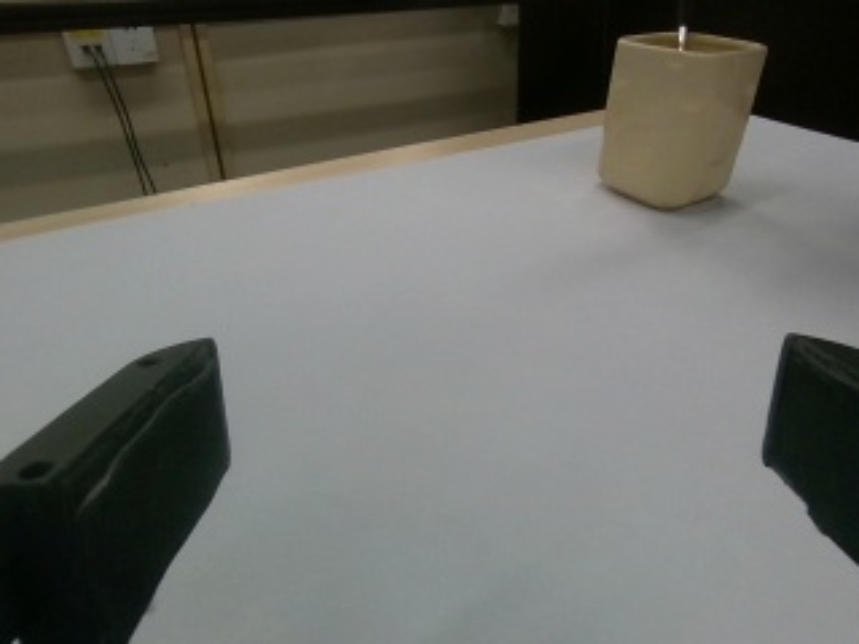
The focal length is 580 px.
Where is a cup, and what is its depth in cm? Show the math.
Location: (680, 92)
Edge pixels: (608, 107), (743, 132)
Span in pixels = sqrt((743 - 608)**2 + (132 - 107)**2) = 137 px
Real span ~ 9.6 cm
Distance from the camera = focal length * real span / span in pixels = 580 * 9.6 / 137 = 40.6 cm
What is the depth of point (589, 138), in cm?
57.2
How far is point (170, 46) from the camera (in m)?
1.30
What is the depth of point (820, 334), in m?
0.30
